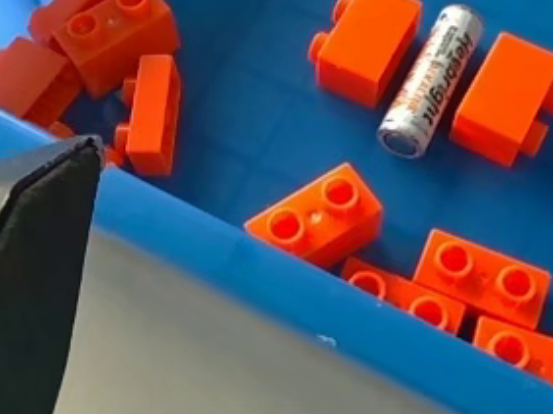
In this picture, how far from the camera is the surface at (20, 271)? Tell me briefly. Roughly 7.6 centimetres.
Looking at this photo, what's the depth of the surface at (151, 81)? Answer in a sentence. The surface at (151, 81) sits about 18.4 centimetres away.
Determine whether the surface at (22, 71) is positioned farther from the camera than the surface at (32, 208). yes
What's the depth to the surface at (330, 228)? Tell me briefly. Somewhere near 16.5 centimetres.
distance from camera to the surface at (438, 48)? Answer in a sentence. The depth is 18.7 centimetres.
depth from camera for the surface at (144, 252)
Answer in a sentence. Its depth is about 12.8 centimetres.
